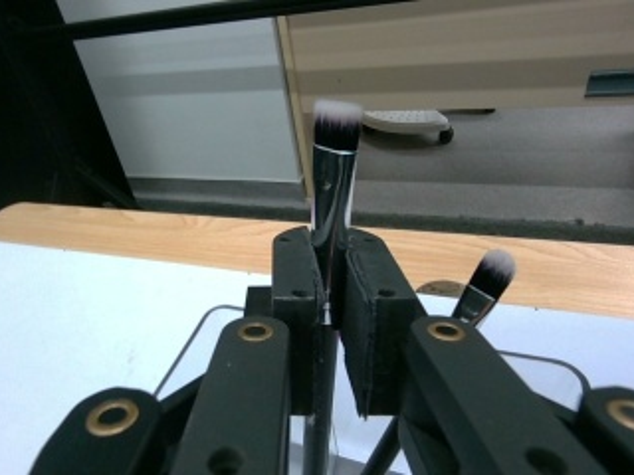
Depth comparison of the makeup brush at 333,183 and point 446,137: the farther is point 446,137.
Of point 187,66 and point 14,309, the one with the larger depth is point 187,66.
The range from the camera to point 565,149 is 1615 mm.
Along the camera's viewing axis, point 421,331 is 72 mm out.
